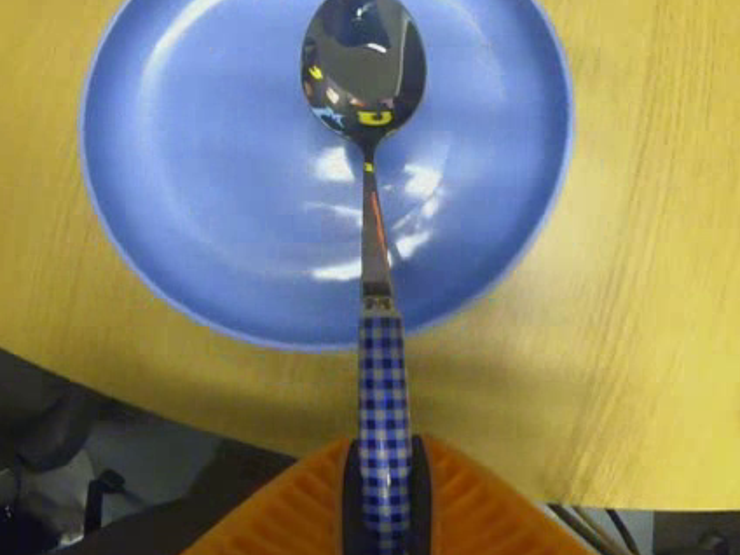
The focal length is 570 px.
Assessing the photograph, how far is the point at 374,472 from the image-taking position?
12.1 cm

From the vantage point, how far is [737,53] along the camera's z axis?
22.5cm

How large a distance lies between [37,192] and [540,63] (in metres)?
0.248

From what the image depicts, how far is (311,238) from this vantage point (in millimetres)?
237

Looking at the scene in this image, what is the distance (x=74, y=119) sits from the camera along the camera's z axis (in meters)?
0.247

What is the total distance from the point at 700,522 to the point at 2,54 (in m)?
1.502

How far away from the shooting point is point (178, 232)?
0.231m

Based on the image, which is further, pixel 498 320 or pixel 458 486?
pixel 498 320

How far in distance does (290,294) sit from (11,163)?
0.172 m

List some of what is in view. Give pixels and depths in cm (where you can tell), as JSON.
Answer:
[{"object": "spoon", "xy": [367, 96]}, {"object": "plate", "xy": [185, 131], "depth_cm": 23.3}]

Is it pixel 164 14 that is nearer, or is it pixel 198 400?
pixel 164 14

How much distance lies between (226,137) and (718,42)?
0.809 feet

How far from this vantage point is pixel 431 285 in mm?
226

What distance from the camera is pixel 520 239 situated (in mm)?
214

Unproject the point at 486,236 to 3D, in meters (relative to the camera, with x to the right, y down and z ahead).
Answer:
(0.046, -0.018, 0.224)

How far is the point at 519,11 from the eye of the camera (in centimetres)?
20.9

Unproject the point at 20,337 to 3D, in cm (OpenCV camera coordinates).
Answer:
(-18.2, 4.0, 25.8)

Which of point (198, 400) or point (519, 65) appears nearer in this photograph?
point (519, 65)
